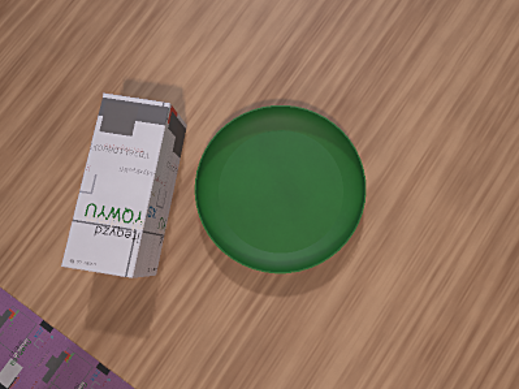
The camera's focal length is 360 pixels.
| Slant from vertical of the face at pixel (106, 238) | 90° |
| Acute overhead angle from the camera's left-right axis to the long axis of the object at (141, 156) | 80° |
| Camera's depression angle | 79° |
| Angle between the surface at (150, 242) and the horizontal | 90° |
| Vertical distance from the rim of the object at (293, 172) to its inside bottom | 1.9 centimetres |
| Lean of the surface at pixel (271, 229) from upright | 90° |
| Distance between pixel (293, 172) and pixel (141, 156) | 14.9 centimetres |
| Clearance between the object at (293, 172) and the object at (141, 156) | 2.6 centimetres |
